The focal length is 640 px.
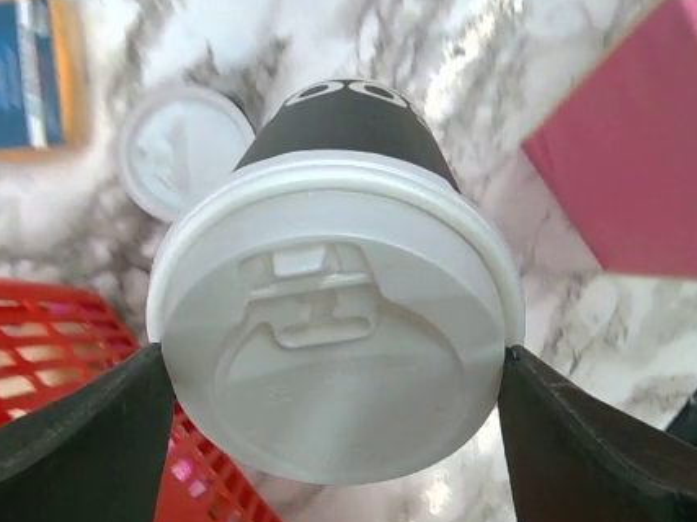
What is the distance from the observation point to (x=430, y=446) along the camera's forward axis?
0.498 ft

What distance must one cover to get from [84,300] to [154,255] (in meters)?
0.061

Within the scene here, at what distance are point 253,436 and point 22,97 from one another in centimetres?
37.7

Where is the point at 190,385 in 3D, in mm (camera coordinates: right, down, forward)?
(-36, 28, 144)

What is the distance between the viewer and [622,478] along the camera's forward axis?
0.243 ft

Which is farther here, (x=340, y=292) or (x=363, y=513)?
(x=363, y=513)

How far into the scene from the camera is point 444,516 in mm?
455

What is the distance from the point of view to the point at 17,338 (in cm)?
31.4

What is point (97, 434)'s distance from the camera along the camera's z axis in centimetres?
10.0

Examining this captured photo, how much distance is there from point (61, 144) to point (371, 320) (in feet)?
1.218

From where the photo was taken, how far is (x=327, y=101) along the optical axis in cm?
19.0

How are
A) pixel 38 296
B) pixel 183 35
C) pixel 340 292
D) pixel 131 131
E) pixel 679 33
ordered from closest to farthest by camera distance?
pixel 340 292 → pixel 679 33 → pixel 38 296 → pixel 131 131 → pixel 183 35

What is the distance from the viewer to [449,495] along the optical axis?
17.88 inches

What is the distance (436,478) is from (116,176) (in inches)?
12.49

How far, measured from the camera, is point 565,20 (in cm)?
43.9

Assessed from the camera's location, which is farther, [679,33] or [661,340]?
[661,340]

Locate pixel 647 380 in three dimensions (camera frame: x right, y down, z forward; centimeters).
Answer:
(21.1, 8.5, 44.1)

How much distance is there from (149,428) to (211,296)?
2.8 cm

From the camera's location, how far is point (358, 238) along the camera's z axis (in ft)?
0.404

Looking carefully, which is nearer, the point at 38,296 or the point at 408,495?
the point at 38,296

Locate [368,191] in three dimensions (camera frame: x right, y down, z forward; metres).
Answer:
(0.004, -0.014, 0.128)

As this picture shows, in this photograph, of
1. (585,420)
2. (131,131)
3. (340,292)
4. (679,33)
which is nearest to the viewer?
(585,420)

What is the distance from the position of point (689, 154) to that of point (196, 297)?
19.0 cm
